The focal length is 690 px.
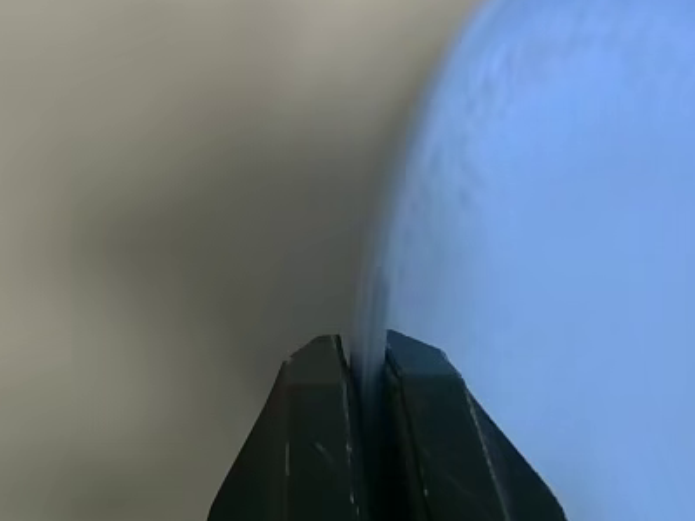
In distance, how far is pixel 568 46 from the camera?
5.83 inches

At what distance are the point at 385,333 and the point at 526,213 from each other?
0.187 ft

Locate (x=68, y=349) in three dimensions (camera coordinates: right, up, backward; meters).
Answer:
(-0.044, -0.014, -0.105)

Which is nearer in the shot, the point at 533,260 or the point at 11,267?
the point at 11,267

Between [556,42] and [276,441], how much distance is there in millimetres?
111

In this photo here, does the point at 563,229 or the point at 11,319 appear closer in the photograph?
the point at 11,319

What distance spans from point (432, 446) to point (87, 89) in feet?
0.305

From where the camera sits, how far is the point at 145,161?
124 millimetres

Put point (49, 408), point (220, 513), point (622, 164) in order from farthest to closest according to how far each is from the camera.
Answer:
point (622, 164)
point (49, 408)
point (220, 513)

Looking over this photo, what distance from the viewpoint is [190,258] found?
12.0 cm

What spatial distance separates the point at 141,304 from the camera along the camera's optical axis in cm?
11.3

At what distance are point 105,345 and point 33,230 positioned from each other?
0.074ft

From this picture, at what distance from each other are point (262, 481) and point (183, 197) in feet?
0.233

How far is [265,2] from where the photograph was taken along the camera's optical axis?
0.150 meters

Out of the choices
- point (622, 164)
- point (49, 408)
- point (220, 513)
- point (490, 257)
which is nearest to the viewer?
point (220, 513)

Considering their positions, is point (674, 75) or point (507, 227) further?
point (674, 75)

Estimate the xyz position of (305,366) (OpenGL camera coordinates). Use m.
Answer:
(-0.005, -0.012, -0.080)

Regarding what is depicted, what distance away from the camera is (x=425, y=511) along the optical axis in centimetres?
6.4

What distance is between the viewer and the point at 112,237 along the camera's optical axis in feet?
0.379

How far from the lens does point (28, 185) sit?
0.112 m

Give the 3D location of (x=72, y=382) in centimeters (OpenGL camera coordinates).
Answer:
(-4.3, -1.9, -10.3)

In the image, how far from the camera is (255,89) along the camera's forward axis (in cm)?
14.0
